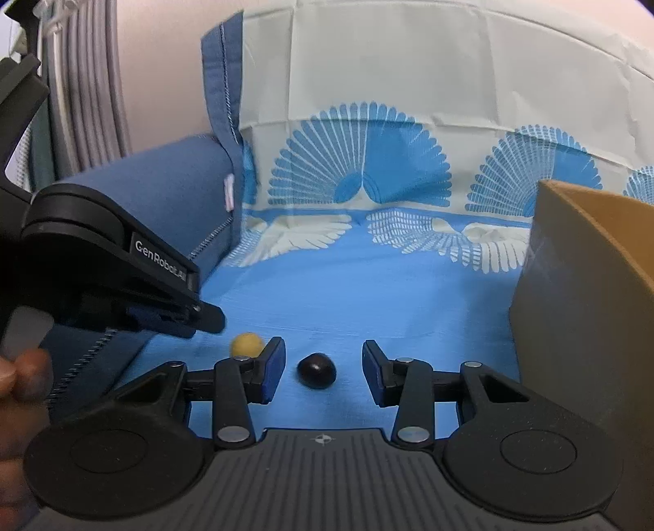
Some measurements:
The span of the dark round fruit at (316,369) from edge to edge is one inch.
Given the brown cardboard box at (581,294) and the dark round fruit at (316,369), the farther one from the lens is the dark round fruit.
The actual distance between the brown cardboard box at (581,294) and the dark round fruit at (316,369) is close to seven inches.
